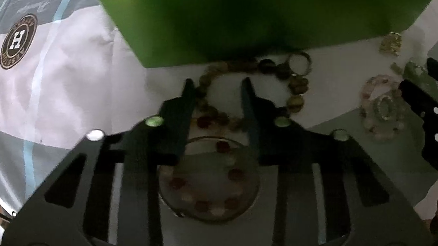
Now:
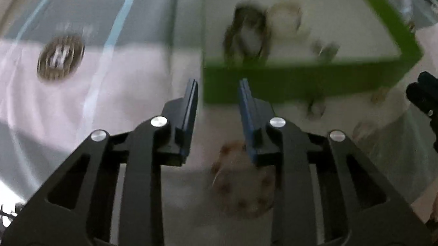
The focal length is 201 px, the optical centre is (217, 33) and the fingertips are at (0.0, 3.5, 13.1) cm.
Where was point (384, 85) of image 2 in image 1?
[394, 30]
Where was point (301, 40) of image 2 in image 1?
out of view
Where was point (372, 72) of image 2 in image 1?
[374, 2]
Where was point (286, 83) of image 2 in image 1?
[254, 19]
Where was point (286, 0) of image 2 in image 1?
out of view
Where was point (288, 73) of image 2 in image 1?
out of view
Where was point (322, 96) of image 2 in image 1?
[310, 46]
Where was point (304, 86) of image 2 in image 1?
[281, 27]
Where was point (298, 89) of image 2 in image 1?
[273, 34]
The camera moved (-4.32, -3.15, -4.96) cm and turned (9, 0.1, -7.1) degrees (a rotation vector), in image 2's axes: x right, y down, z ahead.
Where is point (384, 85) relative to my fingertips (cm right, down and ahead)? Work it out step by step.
Same point in image 1: (394, 30)
Lens distortion: too large to triangulate
Estimated depth ≈ 19.0 cm
Right of the camera ≈ 22.2 cm
Down from the camera ≈ 6.8 cm
Offset = (right, down, depth) − fingertips = (22.2, 6.8, 19.0) − (0.0, 3.5, 13.1) = (22.2, 3.3, 5.9) cm
Between the fingers? no
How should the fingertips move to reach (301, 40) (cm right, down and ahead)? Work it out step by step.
Same point in image 1: out of view, so can't triangulate
Estimated depth ≈ 25.1 cm
Right of the camera ≈ 11.2 cm
Down from the camera ≈ 0.9 cm
Offset = (right, down, depth) − fingertips = (11.2, 0.9, 25.1) − (0.0, 3.5, 13.1) = (11.2, -2.6, 12.0) cm
Between the fingers? no
